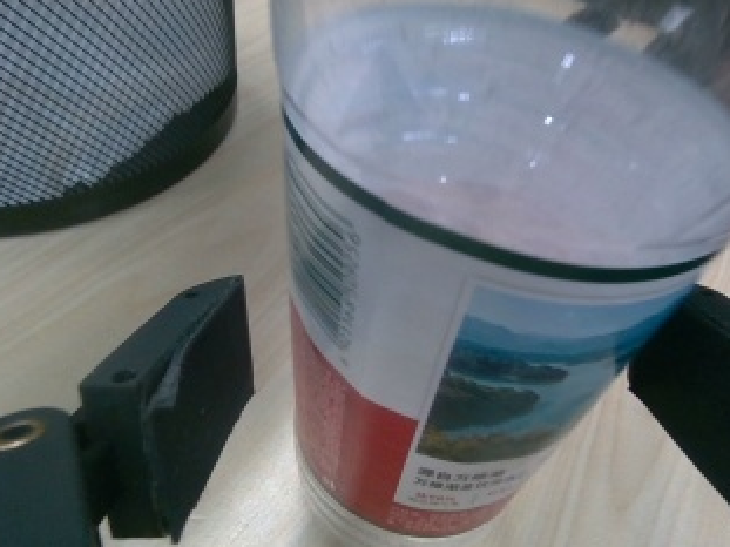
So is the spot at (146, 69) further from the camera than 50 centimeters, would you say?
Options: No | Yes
No
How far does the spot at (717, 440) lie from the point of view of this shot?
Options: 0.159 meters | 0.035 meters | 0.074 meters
0.074 meters
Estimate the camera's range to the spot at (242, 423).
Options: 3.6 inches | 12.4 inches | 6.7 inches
6.7 inches
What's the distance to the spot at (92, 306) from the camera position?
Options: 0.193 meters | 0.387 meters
0.193 meters
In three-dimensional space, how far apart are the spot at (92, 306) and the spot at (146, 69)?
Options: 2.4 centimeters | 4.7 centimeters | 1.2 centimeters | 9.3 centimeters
9.3 centimeters
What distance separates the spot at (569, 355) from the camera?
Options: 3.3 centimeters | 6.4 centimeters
6.4 centimeters
